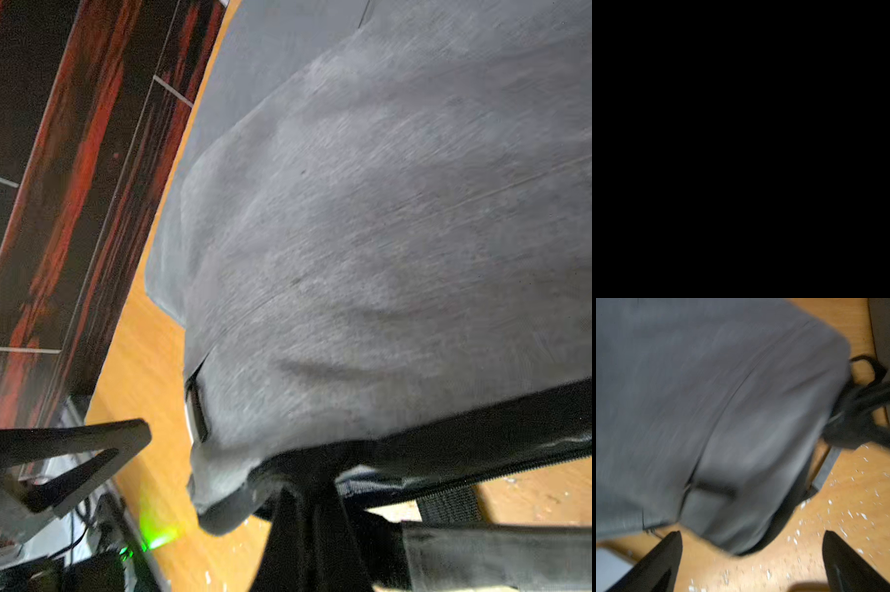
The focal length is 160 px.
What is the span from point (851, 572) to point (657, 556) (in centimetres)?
8.3

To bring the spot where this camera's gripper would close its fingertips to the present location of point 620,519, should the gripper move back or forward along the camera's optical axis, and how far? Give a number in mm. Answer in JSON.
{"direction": "forward", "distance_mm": 110}

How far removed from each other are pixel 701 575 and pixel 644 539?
0.091 m

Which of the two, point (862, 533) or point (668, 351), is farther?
point (862, 533)

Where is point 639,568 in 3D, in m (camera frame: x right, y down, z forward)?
(-0.045, 0.049, 0.071)

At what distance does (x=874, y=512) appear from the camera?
268mm

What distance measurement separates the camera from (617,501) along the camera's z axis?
0.687 ft

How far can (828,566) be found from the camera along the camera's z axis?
8.0 centimetres

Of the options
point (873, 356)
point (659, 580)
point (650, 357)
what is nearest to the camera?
point (659, 580)

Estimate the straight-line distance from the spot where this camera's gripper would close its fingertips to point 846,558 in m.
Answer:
0.051

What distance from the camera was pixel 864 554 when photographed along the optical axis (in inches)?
9.91

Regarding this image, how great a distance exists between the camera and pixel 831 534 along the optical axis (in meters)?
0.082

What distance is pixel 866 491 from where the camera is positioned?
0.274 m

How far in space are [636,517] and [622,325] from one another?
0.732 ft

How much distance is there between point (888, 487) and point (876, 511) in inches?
1.93

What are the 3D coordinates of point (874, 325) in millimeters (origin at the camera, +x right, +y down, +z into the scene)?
(267, -227, 329)

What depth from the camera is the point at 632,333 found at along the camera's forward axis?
7.94 inches

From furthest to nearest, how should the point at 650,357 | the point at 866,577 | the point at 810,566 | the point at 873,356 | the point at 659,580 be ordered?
the point at 873,356 > the point at 810,566 > the point at 650,357 > the point at 659,580 > the point at 866,577

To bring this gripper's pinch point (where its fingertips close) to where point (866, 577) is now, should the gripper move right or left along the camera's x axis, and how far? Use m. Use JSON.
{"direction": "right", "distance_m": 0.041}

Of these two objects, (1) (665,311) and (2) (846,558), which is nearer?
(2) (846,558)

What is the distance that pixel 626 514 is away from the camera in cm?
20.7

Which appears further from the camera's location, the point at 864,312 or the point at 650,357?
the point at 864,312

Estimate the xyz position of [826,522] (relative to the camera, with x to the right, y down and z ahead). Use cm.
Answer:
(13.1, 11.3, 25.6)

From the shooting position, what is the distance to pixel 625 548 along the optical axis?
0.220 metres

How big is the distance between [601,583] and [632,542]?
0.046 metres

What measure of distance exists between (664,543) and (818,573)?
0.827 ft

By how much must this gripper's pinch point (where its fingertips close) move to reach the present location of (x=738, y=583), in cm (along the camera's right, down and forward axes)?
(-0.8, 12.9, 13.3)
